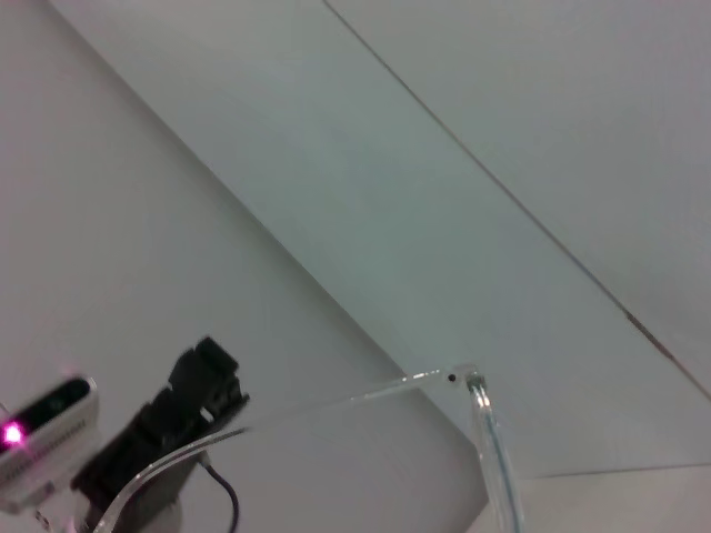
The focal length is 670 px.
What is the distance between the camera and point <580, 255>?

45.2 cm

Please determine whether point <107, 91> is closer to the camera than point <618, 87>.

No

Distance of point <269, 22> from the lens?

51.2 cm

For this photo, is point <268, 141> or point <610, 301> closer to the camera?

Point <610, 301>

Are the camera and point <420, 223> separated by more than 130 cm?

No

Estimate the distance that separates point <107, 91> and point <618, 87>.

57.9 cm

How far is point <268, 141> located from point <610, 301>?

33.1 cm

